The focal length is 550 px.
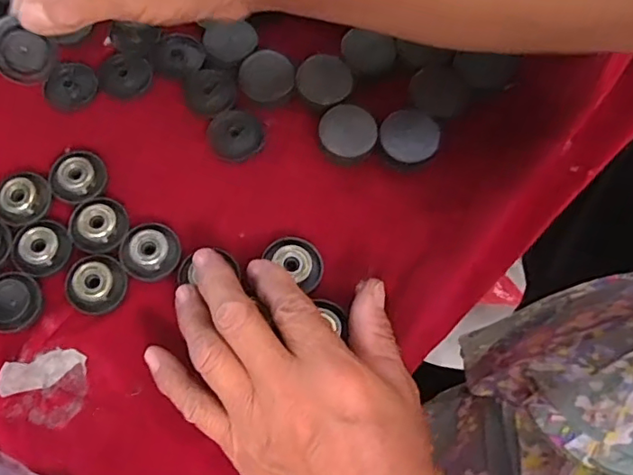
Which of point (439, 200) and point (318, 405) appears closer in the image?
point (318, 405)

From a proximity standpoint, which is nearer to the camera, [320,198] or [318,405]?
[318,405]

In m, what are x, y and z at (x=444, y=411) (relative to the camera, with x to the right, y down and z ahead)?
(0.089, 0.124, 0.394)

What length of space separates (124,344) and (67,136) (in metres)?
0.14

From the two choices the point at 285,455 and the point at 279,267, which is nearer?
the point at 285,455

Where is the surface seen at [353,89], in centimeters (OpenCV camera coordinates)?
(2.0, -8.7, 34.4)

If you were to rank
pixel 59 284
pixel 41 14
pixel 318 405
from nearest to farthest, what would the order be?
pixel 318 405
pixel 41 14
pixel 59 284

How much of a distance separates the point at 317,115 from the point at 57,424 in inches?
8.83

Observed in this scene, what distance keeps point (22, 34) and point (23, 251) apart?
4.35 inches

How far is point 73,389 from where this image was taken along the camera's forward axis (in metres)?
0.27

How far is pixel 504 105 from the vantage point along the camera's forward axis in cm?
34.1

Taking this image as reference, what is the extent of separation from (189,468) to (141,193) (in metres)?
0.16

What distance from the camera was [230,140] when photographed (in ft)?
1.08

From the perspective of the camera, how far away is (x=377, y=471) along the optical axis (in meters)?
0.23

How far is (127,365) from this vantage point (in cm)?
27.8

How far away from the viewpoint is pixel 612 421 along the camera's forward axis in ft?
0.91

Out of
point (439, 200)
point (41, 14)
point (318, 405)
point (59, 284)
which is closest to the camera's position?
point (318, 405)

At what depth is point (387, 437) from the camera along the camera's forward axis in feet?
0.77

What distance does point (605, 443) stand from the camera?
261 millimetres

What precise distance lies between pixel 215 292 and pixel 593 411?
196 millimetres

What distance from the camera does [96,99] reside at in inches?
13.16

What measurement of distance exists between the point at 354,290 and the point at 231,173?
100mm

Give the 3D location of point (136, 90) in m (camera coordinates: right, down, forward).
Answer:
(-0.112, -0.090, 0.336)
